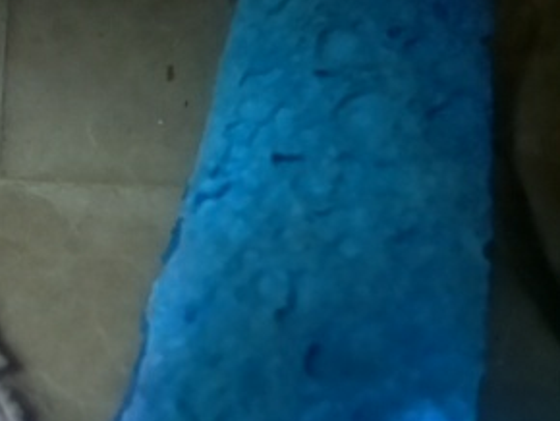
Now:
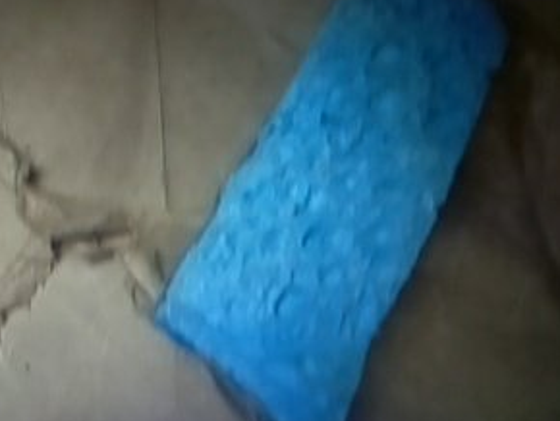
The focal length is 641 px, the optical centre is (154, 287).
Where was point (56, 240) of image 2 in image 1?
out of view
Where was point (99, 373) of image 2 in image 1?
out of view
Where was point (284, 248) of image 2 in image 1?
moved
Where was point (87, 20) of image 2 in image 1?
out of view
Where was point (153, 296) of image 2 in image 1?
out of view
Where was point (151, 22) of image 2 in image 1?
out of view
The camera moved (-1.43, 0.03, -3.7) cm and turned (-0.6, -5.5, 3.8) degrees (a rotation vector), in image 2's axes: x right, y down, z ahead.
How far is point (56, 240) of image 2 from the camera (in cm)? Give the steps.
Same point in image 1: out of view, so can't triangulate
Estimated depth ≈ 11.3 cm
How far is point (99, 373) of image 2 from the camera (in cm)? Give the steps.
Same point in image 1: out of view, so can't triangulate
Estimated depth ≈ 11.0 cm
